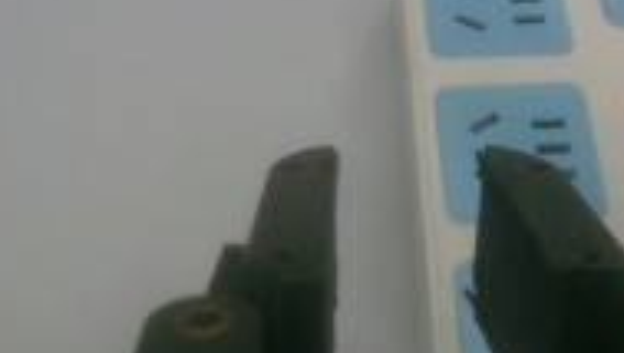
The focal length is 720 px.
<question>The spot at column 477, row 127 and the spot at column 371, row 44: which one is nearer to the camera? Reply in plain English.</question>
<answer>Looks like the spot at column 477, row 127.</answer>
<question>Is the spot at column 602, row 34 less than 9cm from the camera? Write 1 for yes and 0 for no.</question>
<answer>0</answer>
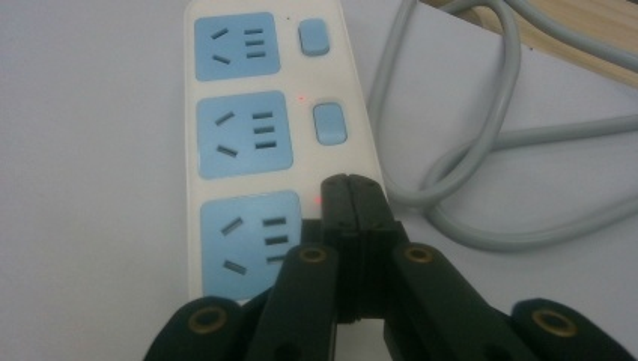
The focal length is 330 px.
<question>The spot at column 45, row 92 and the white three-socket power strip at column 264, row 151: which one is nearer to the camera? Reply in plain English.</question>
<answer>Looks like the white three-socket power strip at column 264, row 151.</answer>
<question>Is the spot at column 151, row 217 less than 20cm from the camera? Write 1 for yes and 0 for no.</question>
<answer>1</answer>
